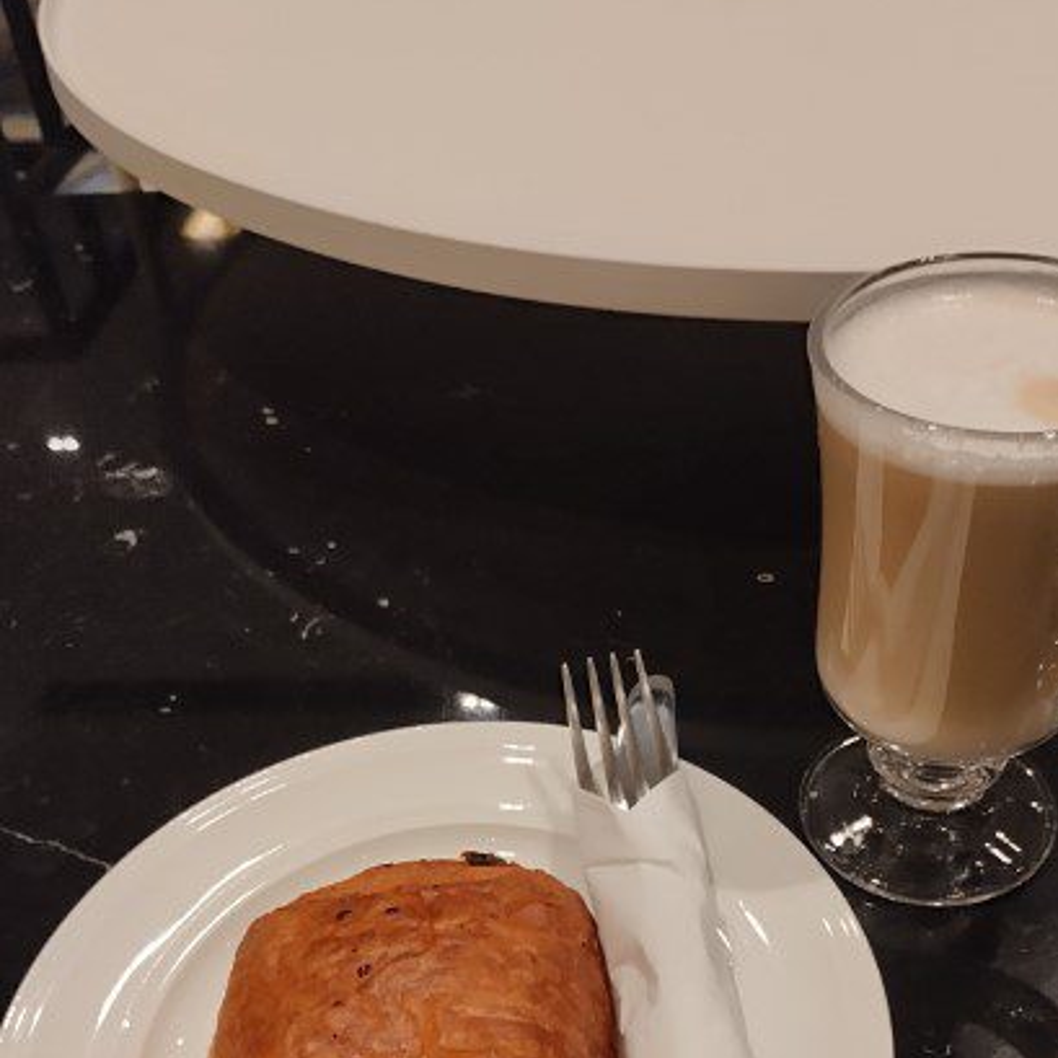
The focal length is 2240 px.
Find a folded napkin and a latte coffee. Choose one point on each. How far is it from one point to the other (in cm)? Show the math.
Folded napkin: at (676, 1002), depth: about 49.5 cm
Latte coffee: at (979, 495), depth: about 50.0 cm
Offset in the image plane: about 13.1 cm
Depth offset = 50.0 - 49.5 = 0.5 cm
Total distance = sqrt(offset in the image plane^2 + depth offset^2) = sqrt(13.1^2 + 0.5^2) = 13.1 cm
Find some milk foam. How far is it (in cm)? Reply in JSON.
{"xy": [999, 373], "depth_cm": 52.2}
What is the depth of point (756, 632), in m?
0.66
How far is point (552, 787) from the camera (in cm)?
57.0
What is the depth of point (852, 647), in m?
0.56
